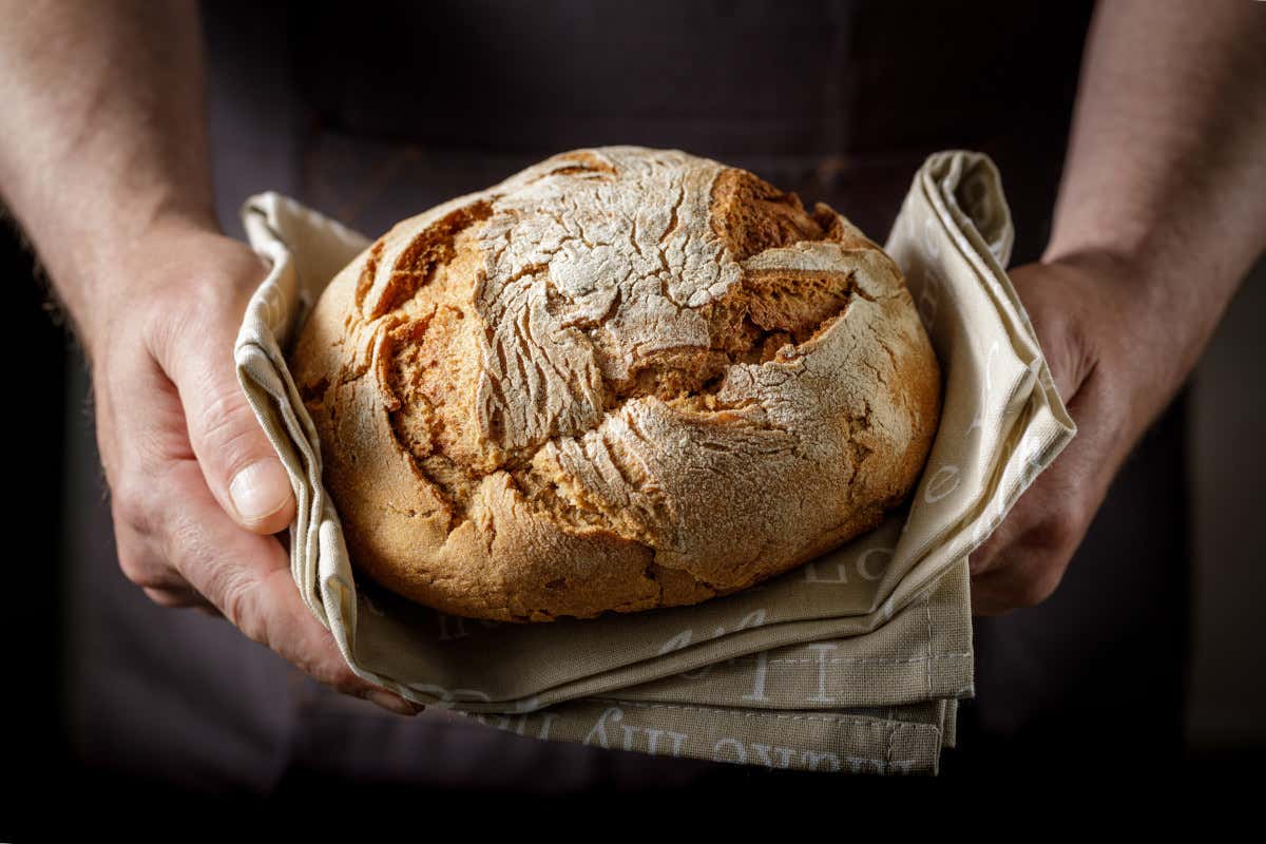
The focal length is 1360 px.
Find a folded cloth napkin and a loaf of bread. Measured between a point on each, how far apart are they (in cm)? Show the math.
Folded cloth napkin: pixel (767, 639), depth: about 47.9 cm
Loaf of bread: pixel (614, 390), depth: about 46.7 cm
Offset in the image plane: about 10.3 cm
Depth offset = 47.9 - 46.7 = 1.2 cm
Distance = sqrt(offset in the image plane^2 + depth offset^2) = sqrt(10.3^2 + 1.2^2) = 10.4 cm
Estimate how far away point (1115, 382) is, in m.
0.546
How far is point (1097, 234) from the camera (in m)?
0.598
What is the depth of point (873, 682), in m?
0.474
